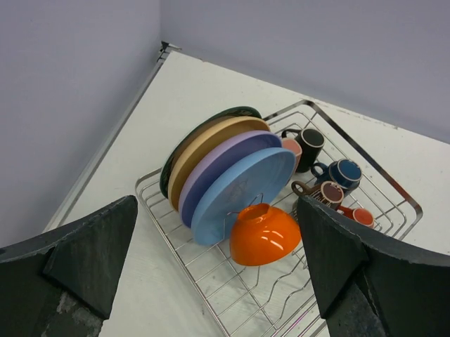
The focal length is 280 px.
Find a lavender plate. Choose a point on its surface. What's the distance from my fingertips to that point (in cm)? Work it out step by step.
Where the fingertips would meet: at (214, 216), depth ≈ 14.8 cm
Lavender plate: at (241, 145), depth ≈ 35.7 cm
Forward = object depth − fingertip depth = 35.7 − 14.8 = 20.9 cm
Right of the fingertips ≈ 2.4 cm
Down from the fingertips ≈ -5.7 cm
Straight-line distance = √(forward² + right² + down²) = √(20.9² + 2.4² + (-5.7)²) = 21.8 cm
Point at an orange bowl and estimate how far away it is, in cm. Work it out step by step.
Pixel: (264, 232)
Opposite edges: (265, 203), (265, 263)
Size in pixels = 263 − 203 = 60 px
Real size ≈ 8.9 cm
Depth = focal length × real size ÷ size in pixels = 280 × 8.9 ÷ 60 = 41.5 cm
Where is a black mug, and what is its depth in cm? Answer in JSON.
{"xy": [310, 138], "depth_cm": 52.0}
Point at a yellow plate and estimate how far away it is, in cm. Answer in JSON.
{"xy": [230, 128], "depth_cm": 36.1}
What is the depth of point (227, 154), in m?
0.35
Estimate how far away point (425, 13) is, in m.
0.55
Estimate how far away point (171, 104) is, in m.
0.63
